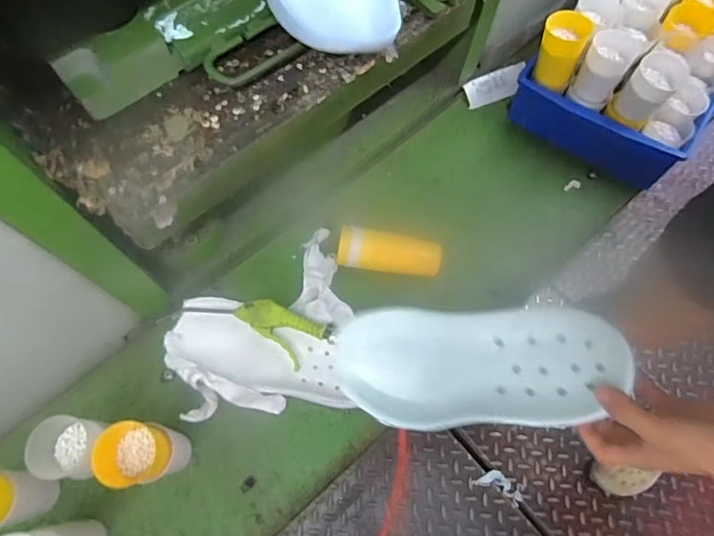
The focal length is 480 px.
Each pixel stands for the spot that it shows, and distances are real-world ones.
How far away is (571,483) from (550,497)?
59mm

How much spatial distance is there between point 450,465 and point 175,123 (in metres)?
0.889

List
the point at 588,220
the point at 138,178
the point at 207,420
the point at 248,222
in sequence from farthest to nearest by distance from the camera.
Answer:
the point at 588,220
the point at 248,222
the point at 207,420
the point at 138,178

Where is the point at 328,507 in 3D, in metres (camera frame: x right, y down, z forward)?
(-0.059, 0.490, 0.988)

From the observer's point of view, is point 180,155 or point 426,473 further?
point 426,473

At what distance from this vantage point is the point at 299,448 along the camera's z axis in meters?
0.663

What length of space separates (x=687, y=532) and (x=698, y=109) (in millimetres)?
882

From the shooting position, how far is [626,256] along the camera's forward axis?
1.213 meters

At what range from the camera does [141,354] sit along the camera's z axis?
2.365 feet

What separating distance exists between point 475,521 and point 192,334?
721 millimetres

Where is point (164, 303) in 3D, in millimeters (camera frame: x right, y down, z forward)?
(-271, 50, 678)

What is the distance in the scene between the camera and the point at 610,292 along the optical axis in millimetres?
1218

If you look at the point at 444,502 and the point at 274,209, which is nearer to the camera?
the point at 274,209

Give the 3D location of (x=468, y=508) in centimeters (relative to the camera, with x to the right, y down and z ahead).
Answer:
(23.3, 50.2, 101.0)

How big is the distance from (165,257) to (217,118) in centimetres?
27.5

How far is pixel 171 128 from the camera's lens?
0.458m

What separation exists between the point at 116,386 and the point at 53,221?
1.142 ft

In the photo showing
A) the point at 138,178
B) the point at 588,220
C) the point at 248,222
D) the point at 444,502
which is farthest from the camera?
the point at 444,502

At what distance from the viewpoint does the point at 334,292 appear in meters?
0.734

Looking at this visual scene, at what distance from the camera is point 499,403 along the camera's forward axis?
471mm

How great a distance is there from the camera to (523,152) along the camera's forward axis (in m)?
0.894

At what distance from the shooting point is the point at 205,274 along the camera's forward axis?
0.715 meters

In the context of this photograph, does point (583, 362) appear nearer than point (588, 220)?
Yes
